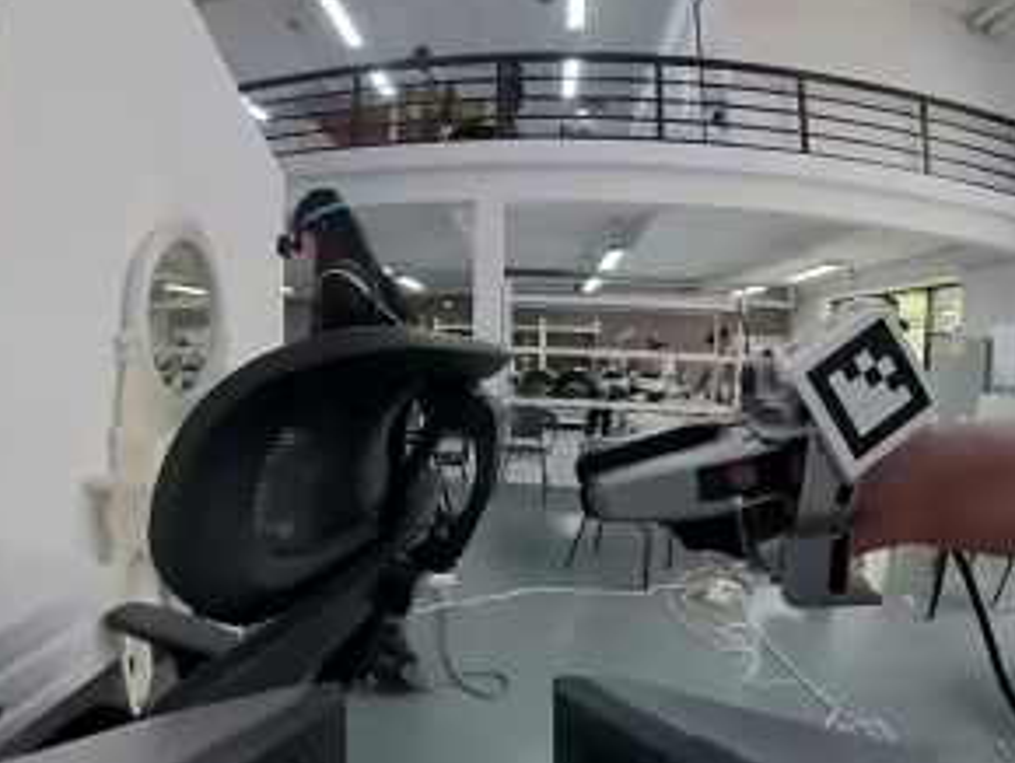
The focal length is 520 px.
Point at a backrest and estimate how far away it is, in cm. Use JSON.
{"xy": [278, 474], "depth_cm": 26.8}
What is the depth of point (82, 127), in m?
1.206
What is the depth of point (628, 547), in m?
2.922
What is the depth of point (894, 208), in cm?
345.1
